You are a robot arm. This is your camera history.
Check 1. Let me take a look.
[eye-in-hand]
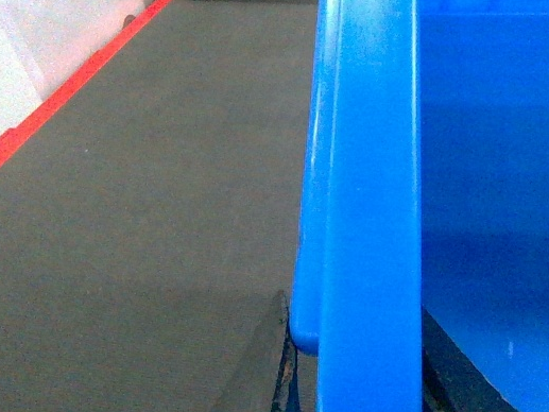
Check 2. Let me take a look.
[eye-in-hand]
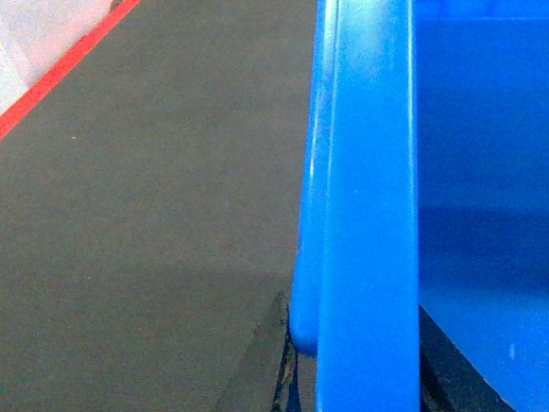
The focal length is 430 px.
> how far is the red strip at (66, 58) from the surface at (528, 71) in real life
30.9 inches
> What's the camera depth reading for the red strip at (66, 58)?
31.6 inches
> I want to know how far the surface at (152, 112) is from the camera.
25.1 inches
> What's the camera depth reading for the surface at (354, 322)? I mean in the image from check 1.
2.5 inches
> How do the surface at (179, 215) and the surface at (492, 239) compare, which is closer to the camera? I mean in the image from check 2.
the surface at (492, 239)
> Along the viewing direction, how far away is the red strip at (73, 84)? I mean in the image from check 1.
30.9 inches
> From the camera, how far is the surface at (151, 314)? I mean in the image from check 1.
16.0 inches
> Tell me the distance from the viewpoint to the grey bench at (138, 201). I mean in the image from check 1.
20.8 inches
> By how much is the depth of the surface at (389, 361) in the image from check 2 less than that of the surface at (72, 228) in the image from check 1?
17.5 inches
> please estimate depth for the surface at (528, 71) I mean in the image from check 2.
9.9 inches
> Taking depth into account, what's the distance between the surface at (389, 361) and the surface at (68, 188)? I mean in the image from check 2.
21.4 inches
